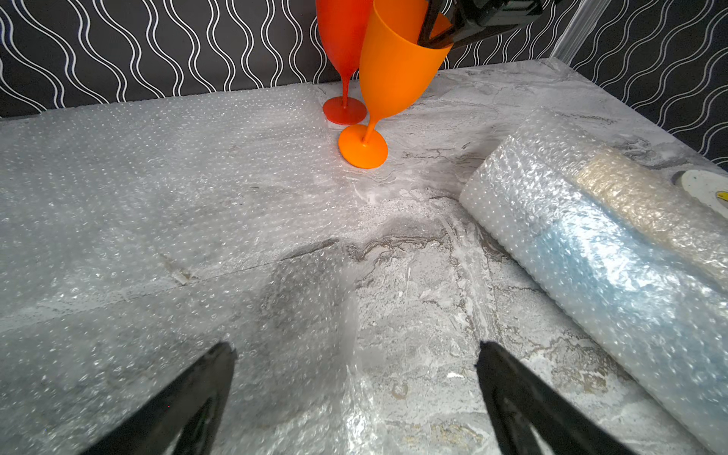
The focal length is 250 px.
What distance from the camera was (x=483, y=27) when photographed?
9.02 inches

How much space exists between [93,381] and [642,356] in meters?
0.441

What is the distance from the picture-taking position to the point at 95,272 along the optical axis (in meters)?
0.249

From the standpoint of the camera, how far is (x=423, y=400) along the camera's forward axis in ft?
0.703

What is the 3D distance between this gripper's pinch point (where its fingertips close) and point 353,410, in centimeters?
14.6

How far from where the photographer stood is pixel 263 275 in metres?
0.262

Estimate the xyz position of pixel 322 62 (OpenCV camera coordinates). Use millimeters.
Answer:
(-68, -263, 465)

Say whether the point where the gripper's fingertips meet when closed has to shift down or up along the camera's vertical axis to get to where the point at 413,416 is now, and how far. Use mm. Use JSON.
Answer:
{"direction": "down", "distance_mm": 102}

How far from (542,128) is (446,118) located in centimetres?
16.8

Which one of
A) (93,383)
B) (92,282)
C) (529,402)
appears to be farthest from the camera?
(92,282)

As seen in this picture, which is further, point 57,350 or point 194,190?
point 194,190

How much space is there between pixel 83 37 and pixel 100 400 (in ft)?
1.422

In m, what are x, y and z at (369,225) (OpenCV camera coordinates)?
(0.012, 0.010, 0.308)

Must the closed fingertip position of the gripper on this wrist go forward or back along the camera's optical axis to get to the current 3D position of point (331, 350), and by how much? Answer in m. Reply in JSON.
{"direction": "forward", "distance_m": 0.134}

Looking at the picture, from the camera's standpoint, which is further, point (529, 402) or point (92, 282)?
point (92, 282)

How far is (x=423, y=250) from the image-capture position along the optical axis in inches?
11.57

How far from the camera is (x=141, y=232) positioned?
0.906 ft

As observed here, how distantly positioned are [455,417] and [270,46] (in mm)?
521

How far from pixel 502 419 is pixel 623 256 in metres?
0.213

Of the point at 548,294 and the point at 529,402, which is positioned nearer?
the point at 529,402

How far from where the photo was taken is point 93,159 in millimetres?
327

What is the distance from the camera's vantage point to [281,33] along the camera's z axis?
1.356 ft

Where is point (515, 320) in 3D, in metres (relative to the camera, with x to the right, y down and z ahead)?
(0.159, 0.098, 0.257)

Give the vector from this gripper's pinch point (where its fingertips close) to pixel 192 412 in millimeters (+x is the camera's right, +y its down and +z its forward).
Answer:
(-49, 4, -20)

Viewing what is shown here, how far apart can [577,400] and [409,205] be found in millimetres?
233

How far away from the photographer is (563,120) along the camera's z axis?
304 mm

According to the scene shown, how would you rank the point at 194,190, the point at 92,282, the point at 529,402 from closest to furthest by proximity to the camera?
the point at 529,402 < the point at 92,282 < the point at 194,190
